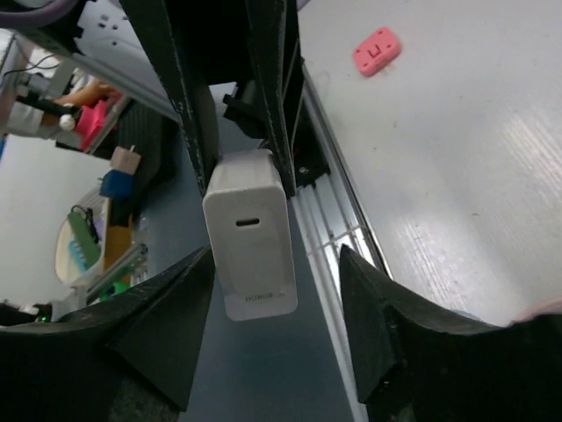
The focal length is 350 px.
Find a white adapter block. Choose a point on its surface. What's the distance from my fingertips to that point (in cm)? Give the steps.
Where the fingertips would meet: at (275, 252), depth ≈ 14.9 cm
White adapter block: at (244, 201), depth ≈ 11.8 cm
Forward = object depth - fingertip depth = 11.8 - 14.9 = -3.1 cm
Right of the fingertips ≈ -0.9 cm
Down from the fingertips ≈ -2.1 cm
Total distance = √(forward² + right² + down²) = √((-3.1)² + (-0.9)² + (-2.1)²) = 3.9 cm
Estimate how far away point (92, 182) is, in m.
1.361
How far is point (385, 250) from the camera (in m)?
0.415
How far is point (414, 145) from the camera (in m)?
0.433
